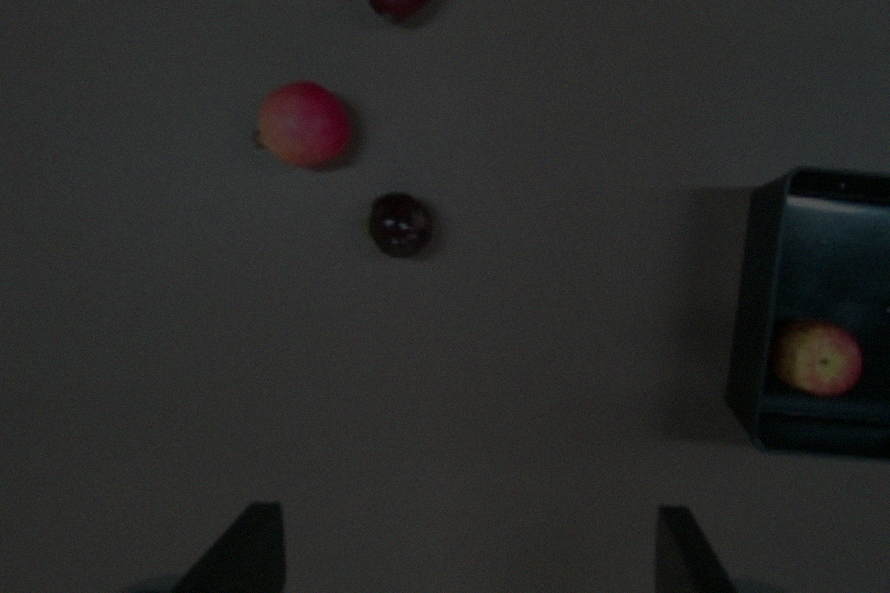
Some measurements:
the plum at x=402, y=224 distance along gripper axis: 416 millimeters.
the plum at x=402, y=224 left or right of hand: Left.
